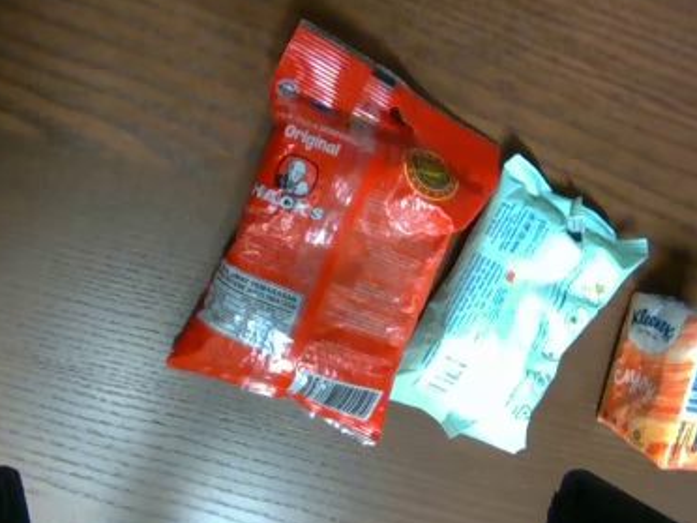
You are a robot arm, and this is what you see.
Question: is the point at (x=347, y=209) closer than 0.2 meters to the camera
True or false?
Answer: false

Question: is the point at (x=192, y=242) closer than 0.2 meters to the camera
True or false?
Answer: false

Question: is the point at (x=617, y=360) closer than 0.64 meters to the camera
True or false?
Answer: true

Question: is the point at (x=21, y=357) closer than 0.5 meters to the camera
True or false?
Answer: true

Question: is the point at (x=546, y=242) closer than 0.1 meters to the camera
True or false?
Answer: false

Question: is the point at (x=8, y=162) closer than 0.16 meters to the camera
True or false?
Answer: false

